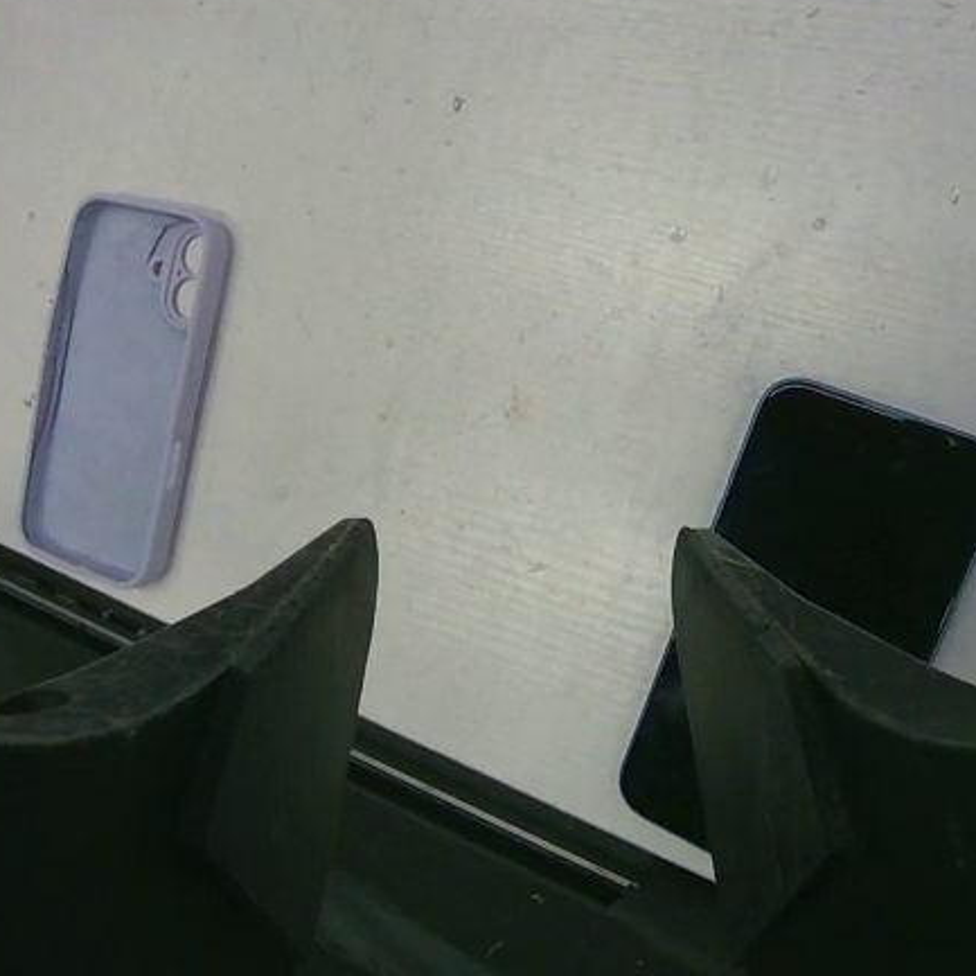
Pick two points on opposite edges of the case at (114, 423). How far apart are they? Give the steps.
True size: about 15.2 cm
Opposite edges: (85, 569), (158, 204)
Apparent size = sqrt((158 - 85)^2 + (569 - 204)^2) = 372 px
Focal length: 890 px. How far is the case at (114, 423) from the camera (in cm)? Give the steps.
Depth = focal length * true size / apparent size = 890 * 15.2 / 372 = 36.4 cm
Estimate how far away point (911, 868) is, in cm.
5.8
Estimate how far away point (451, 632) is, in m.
0.31
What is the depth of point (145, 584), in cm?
35.2
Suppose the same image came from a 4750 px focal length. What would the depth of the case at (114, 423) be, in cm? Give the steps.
Depth = focal length * true size / apparent size = 4750 * 15.2 / 372 = 194.1 cm
